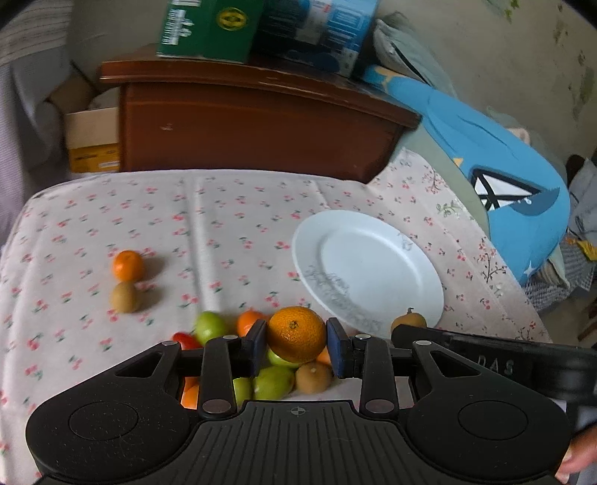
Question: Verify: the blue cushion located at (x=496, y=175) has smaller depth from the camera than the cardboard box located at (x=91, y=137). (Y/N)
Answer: Y

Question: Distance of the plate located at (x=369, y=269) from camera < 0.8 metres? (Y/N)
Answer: Y

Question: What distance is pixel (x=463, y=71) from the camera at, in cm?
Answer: Roughly 72.5 centimetres from the viewpoint.

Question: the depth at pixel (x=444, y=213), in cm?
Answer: Approximately 38.2 centimetres.

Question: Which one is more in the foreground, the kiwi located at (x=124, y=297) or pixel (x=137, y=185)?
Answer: That's the kiwi located at (x=124, y=297).

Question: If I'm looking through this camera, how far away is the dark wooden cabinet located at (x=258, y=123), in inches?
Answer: The depth is 14.3 inches.

